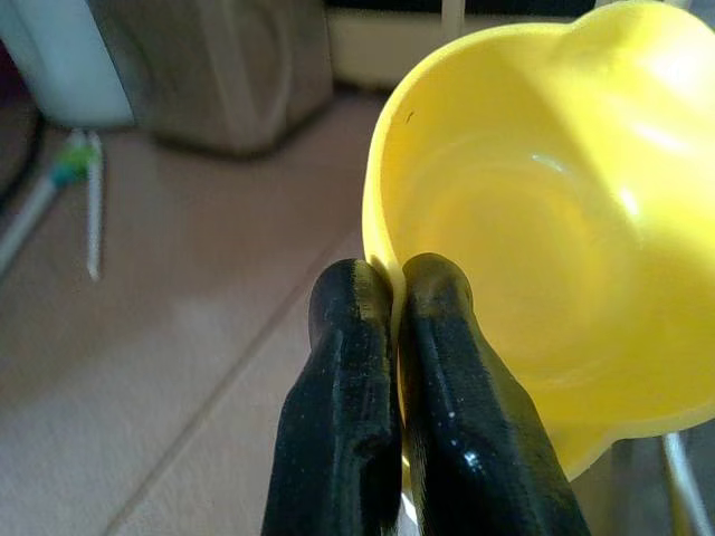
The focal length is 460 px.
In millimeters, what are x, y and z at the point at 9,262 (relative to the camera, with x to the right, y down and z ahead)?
(-183, -2, 231)

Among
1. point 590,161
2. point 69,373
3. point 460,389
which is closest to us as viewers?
point 460,389

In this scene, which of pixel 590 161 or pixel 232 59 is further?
pixel 232 59

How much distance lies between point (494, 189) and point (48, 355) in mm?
193

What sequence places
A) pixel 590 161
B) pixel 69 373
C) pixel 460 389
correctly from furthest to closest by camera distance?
pixel 69 373 > pixel 590 161 > pixel 460 389

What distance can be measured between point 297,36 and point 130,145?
0.138m

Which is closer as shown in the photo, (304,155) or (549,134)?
(549,134)

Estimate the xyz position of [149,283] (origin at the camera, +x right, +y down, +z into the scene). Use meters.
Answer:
(-0.103, 0.008, 0.216)

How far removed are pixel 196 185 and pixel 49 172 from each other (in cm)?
9.8

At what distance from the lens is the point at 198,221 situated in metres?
0.248

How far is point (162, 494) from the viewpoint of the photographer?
14.8 cm

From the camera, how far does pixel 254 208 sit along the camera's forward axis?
255 mm

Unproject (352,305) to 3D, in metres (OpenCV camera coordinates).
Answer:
(-0.002, 0.006, 0.075)

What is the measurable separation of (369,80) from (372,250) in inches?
10.55

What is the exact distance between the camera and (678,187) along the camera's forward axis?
14.6 cm

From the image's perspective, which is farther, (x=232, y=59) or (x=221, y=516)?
(x=232, y=59)

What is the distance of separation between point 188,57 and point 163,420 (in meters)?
0.188

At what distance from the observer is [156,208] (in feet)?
0.846

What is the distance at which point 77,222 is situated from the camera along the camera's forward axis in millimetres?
251

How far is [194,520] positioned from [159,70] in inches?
9.23

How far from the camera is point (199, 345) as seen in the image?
0.620 ft

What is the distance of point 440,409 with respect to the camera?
60 mm

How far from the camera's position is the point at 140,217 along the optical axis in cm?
25.2
